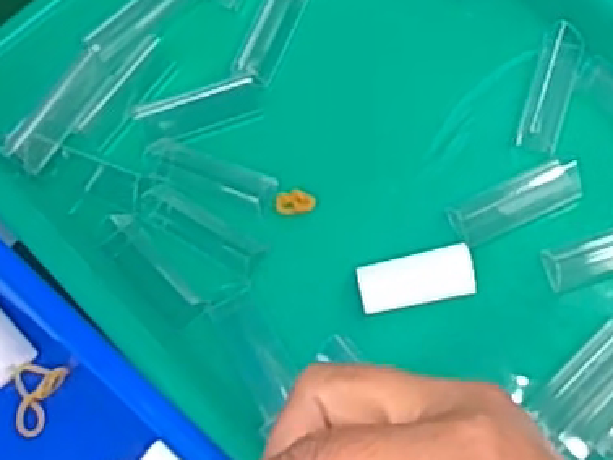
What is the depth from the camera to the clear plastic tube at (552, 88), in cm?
42.5
